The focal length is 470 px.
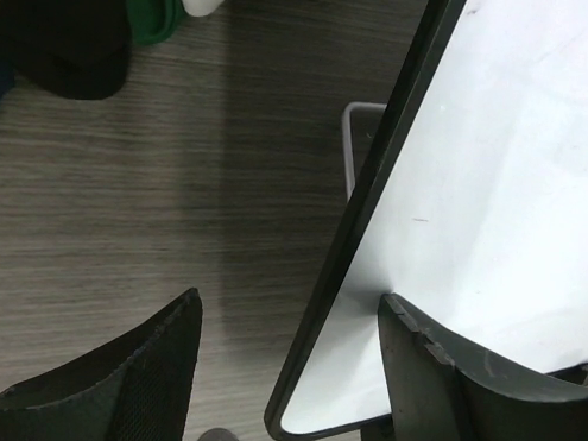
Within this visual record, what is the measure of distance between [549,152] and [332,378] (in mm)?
104

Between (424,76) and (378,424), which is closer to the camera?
(424,76)

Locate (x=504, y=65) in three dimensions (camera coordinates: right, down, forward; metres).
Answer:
(0.051, -0.037, 0.113)

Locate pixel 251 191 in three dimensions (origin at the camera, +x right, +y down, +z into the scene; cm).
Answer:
(-2.1, -1.4, 23.5)

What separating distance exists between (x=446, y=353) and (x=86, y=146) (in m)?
0.180

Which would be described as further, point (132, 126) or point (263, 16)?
point (263, 16)

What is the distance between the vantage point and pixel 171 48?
0.221m

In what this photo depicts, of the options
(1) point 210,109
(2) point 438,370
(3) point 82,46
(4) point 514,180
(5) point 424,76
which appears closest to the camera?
(2) point 438,370

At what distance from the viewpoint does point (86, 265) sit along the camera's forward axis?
0.210 m

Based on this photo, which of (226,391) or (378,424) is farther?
(226,391)

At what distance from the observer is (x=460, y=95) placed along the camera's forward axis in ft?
0.376

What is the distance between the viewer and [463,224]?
0.465ft

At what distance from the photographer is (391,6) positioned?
26.0 centimetres

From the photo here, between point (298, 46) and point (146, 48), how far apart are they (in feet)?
0.245

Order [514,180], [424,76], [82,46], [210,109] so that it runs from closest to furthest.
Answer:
[424,76], [514,180], [82,46], [210,109]

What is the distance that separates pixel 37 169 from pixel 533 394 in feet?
0.675

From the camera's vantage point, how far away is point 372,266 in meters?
0.140

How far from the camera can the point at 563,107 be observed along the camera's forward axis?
0.128 metres

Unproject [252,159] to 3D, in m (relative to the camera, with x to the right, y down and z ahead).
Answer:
(-0.021, -0.030, 0.235)

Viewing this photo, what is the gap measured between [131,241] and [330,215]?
3.99 inches

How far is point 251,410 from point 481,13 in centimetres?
20.6

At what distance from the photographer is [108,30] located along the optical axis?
6.64 inches

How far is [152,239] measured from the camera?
21.9cm
